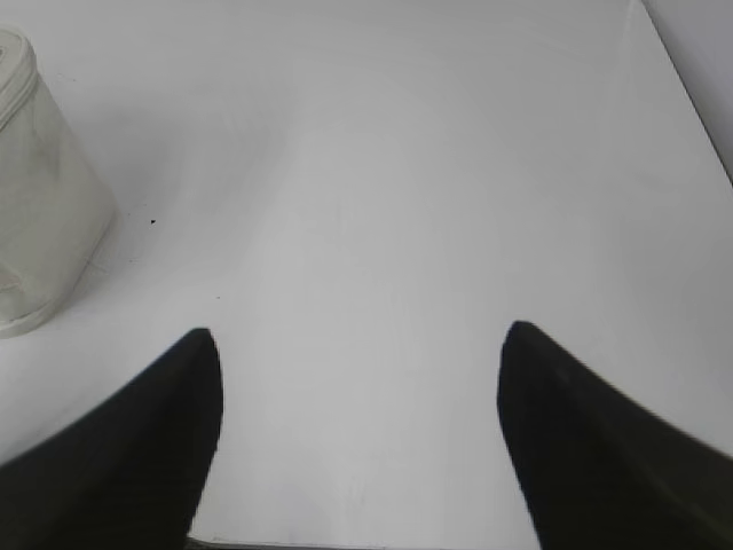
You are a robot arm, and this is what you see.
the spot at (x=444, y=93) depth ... 19.7 in
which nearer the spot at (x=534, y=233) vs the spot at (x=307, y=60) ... the spot at (x=534, y=233)
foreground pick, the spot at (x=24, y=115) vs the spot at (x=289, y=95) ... the spot at (x=24, y=115)
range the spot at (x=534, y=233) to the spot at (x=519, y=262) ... 1.2 in
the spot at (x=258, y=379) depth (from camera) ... 13.4 in
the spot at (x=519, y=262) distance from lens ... 15.5 in
